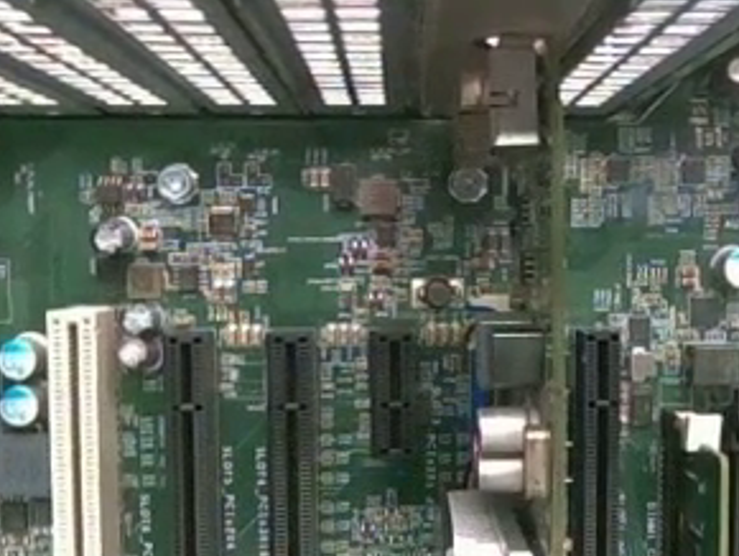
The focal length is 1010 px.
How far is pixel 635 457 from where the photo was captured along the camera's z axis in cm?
20.5

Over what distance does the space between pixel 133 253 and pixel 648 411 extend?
0.362 feet

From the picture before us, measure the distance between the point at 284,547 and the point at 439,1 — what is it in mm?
131

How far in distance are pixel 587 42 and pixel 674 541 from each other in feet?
0.372

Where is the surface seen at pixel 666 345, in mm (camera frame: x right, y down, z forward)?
(62, 14, 204)

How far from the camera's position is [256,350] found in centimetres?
20.7

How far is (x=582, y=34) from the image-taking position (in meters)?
0.132

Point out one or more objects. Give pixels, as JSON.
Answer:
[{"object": "gpu", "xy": [521, 452]}]

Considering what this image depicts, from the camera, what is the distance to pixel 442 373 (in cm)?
20.6

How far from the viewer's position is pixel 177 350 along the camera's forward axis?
0.203 m

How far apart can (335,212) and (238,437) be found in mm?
50

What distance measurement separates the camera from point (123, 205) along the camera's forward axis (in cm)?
20.8

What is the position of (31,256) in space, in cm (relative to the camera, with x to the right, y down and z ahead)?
(-6.8, -0.4, 20.9)

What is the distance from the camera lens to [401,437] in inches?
7.91

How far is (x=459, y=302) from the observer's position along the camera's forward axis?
0.675 feet
